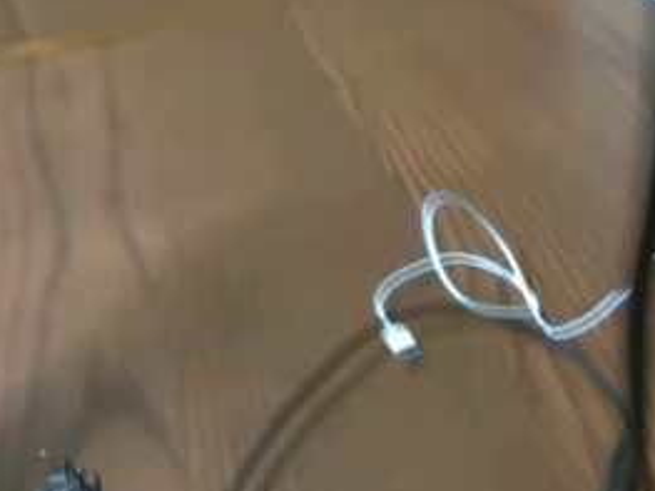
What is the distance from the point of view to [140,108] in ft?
2.480

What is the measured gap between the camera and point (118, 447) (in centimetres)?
46.2

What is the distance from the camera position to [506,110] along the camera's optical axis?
2.154 ft

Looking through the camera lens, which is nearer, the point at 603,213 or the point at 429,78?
the point at 603,213

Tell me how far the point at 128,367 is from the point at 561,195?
0.303 metres

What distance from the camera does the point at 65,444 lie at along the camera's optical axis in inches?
18.48

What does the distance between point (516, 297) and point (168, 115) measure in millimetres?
383

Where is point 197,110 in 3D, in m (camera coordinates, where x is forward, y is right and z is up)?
(0.736, -0.107, 0.117)

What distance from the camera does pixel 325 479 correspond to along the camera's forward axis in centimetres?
41.7

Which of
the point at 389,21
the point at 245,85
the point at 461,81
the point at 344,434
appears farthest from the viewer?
the point at 389,21

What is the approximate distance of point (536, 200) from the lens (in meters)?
0.558

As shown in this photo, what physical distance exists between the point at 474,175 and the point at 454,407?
217 mm

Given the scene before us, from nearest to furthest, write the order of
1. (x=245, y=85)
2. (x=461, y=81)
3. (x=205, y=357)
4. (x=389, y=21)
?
(x=205, y=357) < (x=461, y=81) < (x=245, y=85) < (x=389, y=21)

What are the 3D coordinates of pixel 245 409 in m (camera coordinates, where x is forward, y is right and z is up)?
(0.463, -0.042, -0.090)

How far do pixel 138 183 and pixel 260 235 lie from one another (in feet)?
0.429

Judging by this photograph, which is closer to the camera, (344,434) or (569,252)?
(344,434)

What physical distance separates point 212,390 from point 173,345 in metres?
0.049

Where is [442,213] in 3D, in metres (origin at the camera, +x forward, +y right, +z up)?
(0.566, 0.082, 0.023)

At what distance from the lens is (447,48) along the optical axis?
76.1 cm

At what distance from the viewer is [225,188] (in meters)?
0.638

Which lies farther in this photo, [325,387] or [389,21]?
[389,21]

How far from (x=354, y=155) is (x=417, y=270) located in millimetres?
151

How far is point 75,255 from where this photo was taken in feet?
1.974
